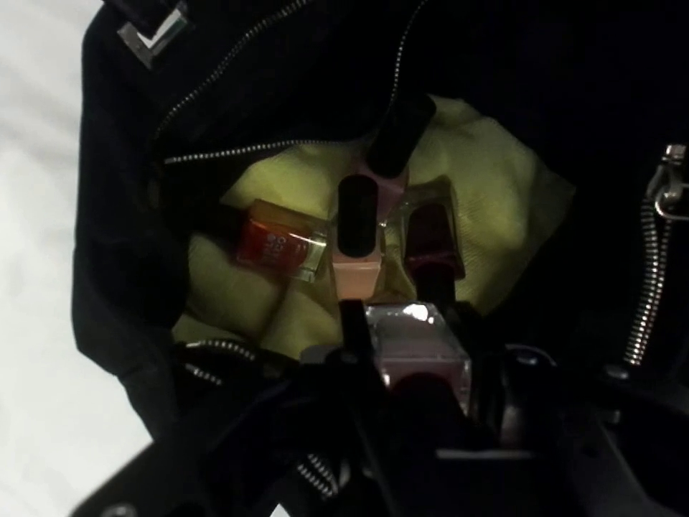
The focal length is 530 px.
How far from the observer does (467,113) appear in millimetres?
262

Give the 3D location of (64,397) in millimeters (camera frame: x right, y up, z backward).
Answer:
(-195, -97, -357)

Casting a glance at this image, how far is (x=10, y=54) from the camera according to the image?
268mm

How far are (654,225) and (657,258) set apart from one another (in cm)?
1.1

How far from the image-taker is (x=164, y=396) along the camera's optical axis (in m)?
0.156

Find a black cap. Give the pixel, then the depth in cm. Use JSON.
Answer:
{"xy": [399, 136], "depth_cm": 23.6}

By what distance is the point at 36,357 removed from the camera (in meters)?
0.343

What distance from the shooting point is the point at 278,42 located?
205 millimetres

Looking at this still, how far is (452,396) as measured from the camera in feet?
0.426

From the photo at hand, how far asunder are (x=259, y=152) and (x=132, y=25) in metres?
0.084

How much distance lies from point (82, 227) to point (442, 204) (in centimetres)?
16.6

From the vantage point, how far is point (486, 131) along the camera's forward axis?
0.259 metres

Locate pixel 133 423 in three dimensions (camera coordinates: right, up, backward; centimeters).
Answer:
(-15.0, -11.7, -36.6)

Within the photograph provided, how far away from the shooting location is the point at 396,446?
90 millimetres

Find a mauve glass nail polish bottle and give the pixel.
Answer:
[420,352]

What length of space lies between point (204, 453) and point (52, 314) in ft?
0.955

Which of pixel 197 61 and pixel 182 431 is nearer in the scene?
pixel 182 431

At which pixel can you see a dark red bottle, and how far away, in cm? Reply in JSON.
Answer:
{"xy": [430, 233], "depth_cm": 25.3}

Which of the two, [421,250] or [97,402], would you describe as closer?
[421,250]

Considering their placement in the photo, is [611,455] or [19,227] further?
[19,227]

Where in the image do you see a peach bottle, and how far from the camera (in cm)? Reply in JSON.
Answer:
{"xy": [357, 276], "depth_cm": 23.9}
